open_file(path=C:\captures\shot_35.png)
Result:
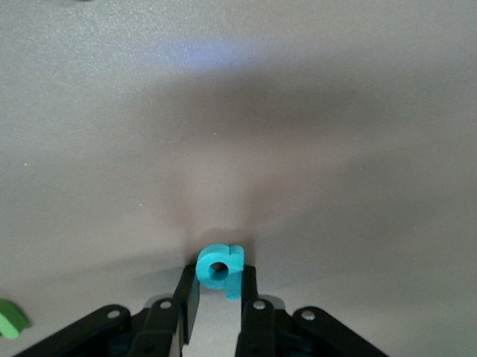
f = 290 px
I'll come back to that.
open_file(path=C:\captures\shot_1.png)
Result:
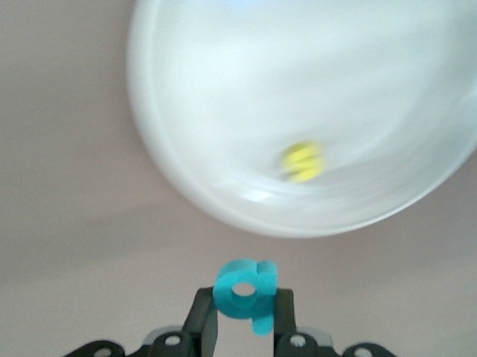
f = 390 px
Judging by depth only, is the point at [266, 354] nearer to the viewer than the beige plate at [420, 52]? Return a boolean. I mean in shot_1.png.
false
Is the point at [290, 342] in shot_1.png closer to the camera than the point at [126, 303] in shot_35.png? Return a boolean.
true
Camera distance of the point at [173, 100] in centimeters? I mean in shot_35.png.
12
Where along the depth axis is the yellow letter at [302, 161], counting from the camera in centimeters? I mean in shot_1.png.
24
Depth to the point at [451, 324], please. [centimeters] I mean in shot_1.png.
35
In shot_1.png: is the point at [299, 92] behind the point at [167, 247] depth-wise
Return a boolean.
false
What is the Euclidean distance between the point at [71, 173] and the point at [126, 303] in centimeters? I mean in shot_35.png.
8
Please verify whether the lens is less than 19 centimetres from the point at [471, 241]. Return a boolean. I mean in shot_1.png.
false
